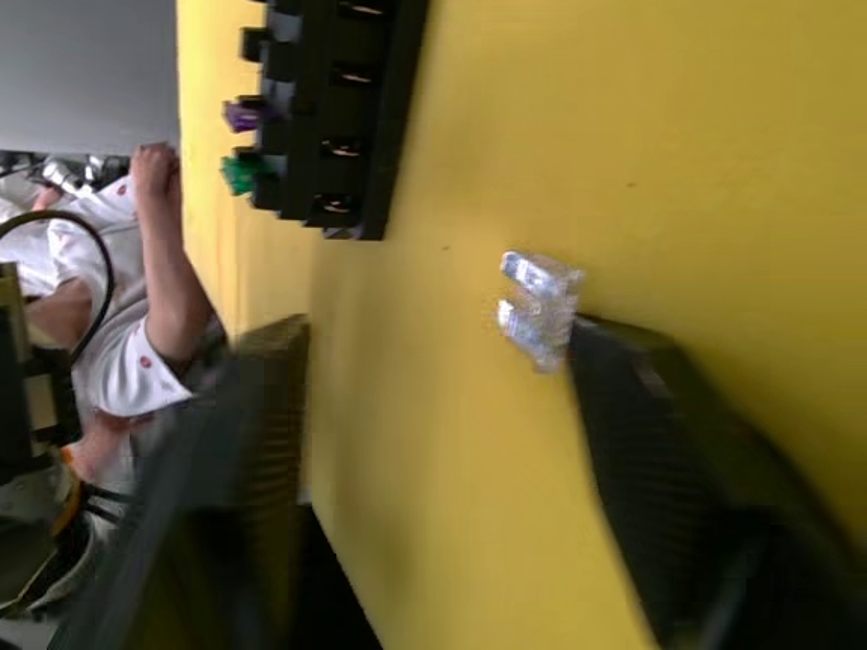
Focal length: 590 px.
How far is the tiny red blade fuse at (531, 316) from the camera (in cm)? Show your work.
Real span ≈ 1.8 cm
Endpoints: (523, 351), (545, 257)
Span in the image = √((545 − 523)² + (351 − 257)²) = 97 px
Depth = focal length × real span ÷ span in the image = 590 × 1.8 ÷ 97 = 10.9 cm
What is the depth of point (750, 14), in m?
0.071
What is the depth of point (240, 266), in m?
0.329
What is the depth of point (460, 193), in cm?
12.8
